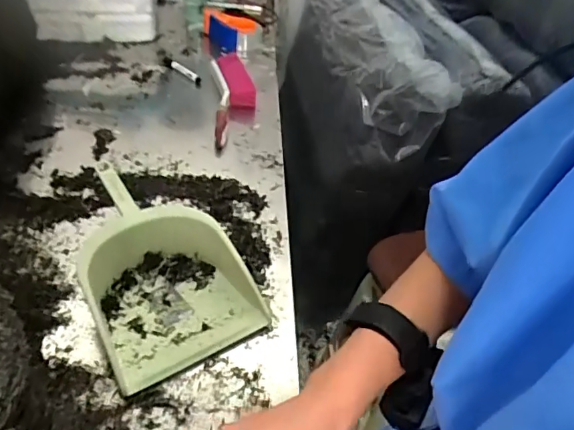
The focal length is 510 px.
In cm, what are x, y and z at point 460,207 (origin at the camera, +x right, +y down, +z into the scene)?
(12.0, -0.5, 35.4)

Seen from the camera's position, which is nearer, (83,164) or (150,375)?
(150,375)

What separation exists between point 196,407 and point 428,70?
31.73 inches

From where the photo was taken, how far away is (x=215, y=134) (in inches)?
41.31

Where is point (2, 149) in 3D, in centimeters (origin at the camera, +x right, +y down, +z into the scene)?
(-52.2, -12.1, 93.8)

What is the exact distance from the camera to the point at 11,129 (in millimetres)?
970

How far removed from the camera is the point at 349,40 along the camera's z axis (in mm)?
1170

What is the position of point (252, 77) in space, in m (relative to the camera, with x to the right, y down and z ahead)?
(-0.081, -0.328, 1.217)

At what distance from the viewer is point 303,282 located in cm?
124.5

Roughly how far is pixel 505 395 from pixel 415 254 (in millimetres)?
891

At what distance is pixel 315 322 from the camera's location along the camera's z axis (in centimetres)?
156.9

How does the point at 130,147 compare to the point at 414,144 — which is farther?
the point at 414,144

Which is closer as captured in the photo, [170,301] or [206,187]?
[170,301]

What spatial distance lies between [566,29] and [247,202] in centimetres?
72.2

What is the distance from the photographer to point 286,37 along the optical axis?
5.324 feet

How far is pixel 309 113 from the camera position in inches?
47.37

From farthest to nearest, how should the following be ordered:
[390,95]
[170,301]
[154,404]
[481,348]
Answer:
[390,95] > [170,301] > [154,404] > [481,348]

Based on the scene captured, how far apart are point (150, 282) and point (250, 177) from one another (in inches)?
11.61

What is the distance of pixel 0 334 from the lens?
37.7 cm

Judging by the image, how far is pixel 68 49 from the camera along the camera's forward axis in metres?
1.272

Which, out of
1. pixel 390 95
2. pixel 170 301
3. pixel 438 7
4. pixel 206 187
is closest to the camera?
pixel 170 301

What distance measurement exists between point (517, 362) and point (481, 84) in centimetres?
94.2

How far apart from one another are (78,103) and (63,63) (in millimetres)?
169
